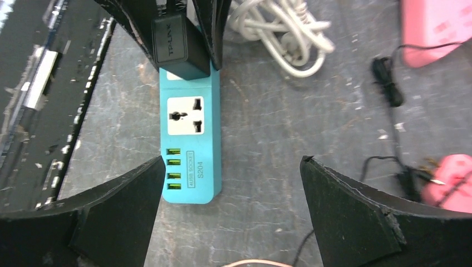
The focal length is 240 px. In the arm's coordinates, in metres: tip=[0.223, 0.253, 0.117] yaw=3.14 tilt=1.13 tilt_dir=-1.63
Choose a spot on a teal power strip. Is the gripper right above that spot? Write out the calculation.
Teal power strip: pixel (191, 108)
Where the gripper would land: (222, 174)
Offset right in the picture ~ -0.030 m
Offset up in the picture ~ 0.053 m
Picture right, in the arm's axes = (cos(yaw), sin(yaw)) = (cos(3.14), sin(3.14)) = (-1.000, 0.002)
Picture up, in the arm's axes = (-sin(yaw), cos(yaw)) = (-0.002, -1.000)
Move = offset right * picture right + offset up * picture up = -0.030 * (-1.000, 0.002) + 0.053 * (-0.002, -1.000) = (0.030, -0.053) m
New position = tip + move = (0.223, 0.253) + (0.030, -0.053) = (0.253, 0.200) m
Distance to move = sqrt(0.030**2 + (-0.053)**2) = 0.061 m
Lined up (within 0.02 m)? 0.061 >= 0.02, so no
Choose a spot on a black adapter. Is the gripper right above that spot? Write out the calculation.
Black adapter: pixel (181, 54)
Where the gripper would land: (222, 174)
Offset right in the picture ~ -0.034 m
Offset up in the picture ~ 0.072 m
Picture right, in the arm's axes = (cos(yaw), sin(yaw)) = (cos(3.14), sin(3.14)) = (-1.000, 0.002)
Picture up, in the arm's axes = (-sin(yaw), cos(yaw)) = (-0.002, -1.000)
Move = offset right * picture right + offset up * picture up = -0.034 * (-1.000, 0.002) + 0.072 * (-0.002, -1.000) = (0.034, -0.072) m
New position = tip + move = (0.223, 0.253) + (0.034, -0.072) = (0.257, 0.181) m
Distance to move = sqrt(0.034**2 + (-0.072)**2) = 0.080 m
Lined up (within 0.02 m)? 0.080 >= 0.02, so no
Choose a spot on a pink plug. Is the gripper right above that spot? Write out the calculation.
Pink plug: pixel (455, 168)
Where the gripper would land: (222, 174)
Offset right in the picture ~ 0.245 m
Offset up in the picture ~ 0.005 m
Picture right, in the arm's axes = (cos(yaw), sin(yaw)) = (cos(3.14), sin(3.14)) = (-1.000, 0.002)
Picture up, in the arm's axes = (-sin(yaw), cos(yaw)) = (-0.002, -1.000)
Move = offset right * picture right + offset up * picture up = 0.245 * (-1.000, 0.002) + 0.005 * (-0.002, -1.000) = (-0.245, -0.005) m
New position = tip + move = (0.223, 0.253) + (-0.245, -0.005) = (-0.022, 0.248) m
Distance to move = sqrt((-0.245)**2 + (-0.005)**2) = 0.245 m
Lined up (within 0.02 m)? 0.245 >= 0.02, so no
